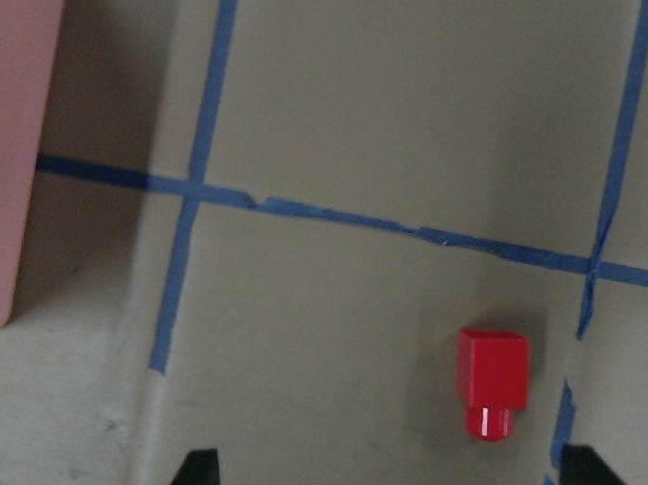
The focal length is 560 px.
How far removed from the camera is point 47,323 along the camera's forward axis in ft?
1.051

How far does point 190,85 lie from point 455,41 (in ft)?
0.495

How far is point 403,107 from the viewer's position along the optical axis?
1.045 ft

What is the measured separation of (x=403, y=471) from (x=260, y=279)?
13.9cm

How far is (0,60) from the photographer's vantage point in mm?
254

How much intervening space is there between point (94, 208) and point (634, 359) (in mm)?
323

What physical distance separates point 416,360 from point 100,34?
0.255 metres

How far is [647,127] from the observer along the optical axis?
1.042 feet

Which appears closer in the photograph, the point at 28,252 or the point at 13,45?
the point at 13,45

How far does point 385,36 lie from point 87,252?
20.8 centimetres

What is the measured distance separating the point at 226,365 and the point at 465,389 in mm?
134

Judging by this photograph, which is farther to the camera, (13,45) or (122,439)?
(122,439)

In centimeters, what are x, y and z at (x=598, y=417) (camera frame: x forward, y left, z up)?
(31.9, -16.1, -10.3)

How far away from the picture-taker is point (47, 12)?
0.293 metres

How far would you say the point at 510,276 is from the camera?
12.57 inches

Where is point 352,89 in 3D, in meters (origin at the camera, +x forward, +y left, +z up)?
(0.319, -0.016, 0.087)

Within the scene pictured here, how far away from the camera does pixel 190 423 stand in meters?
0.320

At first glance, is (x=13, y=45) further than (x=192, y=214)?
No

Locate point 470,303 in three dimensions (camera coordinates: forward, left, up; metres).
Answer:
(0.319, -0.085, -0.035)

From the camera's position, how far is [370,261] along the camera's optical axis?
320 mm

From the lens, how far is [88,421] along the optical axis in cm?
32.0
